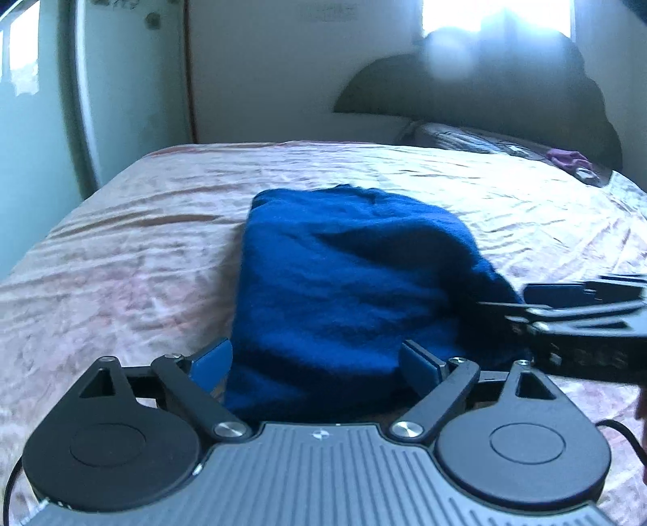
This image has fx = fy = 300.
How far off is the dark blue knitted garment at (344, 275) from whoever took this picture?
202 millimeters

Looking at this photo, what's the depth of pixel (257, 511)?
39 millimeters

Checking: how far is the dark headboard at (485, 93) from my camera right now?
1204 millimeters

Camera-wise, pixel (478, 482) or the pink bedsheet at (121, 263), which is closer?
Pixel (478, 482)

Estimate depth: pixel (89, 362).
171 millimeters

From where the camera sits, does pixel (147, 344) lie nearer than pixel (354, 104)?
Yes

